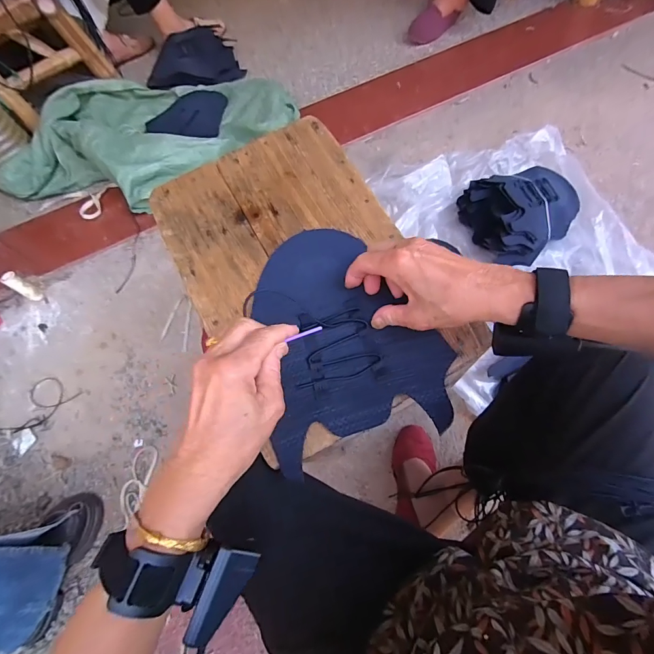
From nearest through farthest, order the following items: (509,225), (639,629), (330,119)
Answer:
(639,629) < (509,225) < (330,119)

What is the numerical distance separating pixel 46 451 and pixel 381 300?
875 mm

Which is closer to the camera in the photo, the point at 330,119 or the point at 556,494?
the point at 556,494

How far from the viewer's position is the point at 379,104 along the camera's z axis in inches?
40.49

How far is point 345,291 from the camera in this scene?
1.278 ft

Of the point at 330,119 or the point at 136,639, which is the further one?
the point at 330,119

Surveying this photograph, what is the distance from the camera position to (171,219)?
46.1cm

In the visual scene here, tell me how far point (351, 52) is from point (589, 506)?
4.386ft

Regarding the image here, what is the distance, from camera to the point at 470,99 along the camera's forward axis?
983 millimetres

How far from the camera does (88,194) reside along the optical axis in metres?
1.049

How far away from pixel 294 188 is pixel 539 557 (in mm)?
468

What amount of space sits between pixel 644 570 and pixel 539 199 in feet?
2.295

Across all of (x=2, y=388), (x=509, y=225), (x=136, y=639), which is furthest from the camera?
(x=2, y=388)

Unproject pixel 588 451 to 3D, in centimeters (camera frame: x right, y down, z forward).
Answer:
(29.7, 14.1, 37.7)

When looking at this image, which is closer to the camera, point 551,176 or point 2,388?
point 551,176

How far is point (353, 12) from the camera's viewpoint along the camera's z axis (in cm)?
125.7

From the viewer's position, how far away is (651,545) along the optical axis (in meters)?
0.331

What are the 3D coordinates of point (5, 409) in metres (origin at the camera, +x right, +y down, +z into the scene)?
(-0.720, 0.189, 0.911)

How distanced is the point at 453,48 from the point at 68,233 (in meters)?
1.239

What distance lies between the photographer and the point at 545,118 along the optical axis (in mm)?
962

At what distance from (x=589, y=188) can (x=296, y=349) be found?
0.844 meters

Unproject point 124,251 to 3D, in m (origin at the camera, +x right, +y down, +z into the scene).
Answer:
(-0.487, -0.184, 0.959)

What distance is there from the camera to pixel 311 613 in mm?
346
